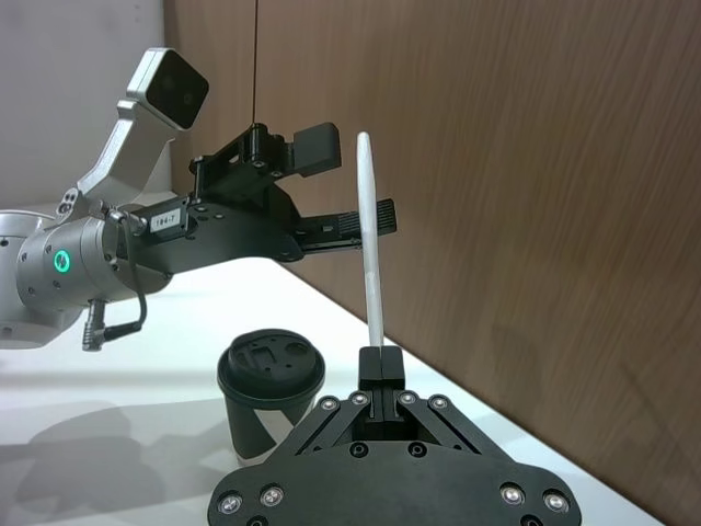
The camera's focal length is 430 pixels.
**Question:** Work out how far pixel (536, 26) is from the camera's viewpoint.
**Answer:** Depth: 14.5 inches.

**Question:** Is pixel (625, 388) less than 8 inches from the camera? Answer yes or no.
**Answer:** no

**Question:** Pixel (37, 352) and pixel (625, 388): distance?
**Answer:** Around 24.0 inches, point to point.

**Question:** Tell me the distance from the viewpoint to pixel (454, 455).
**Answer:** The camera is 4.4 inches from pixel (454, 455).

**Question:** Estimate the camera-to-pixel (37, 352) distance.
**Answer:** Pixel (37, 352) sits about 19.0 inches away.

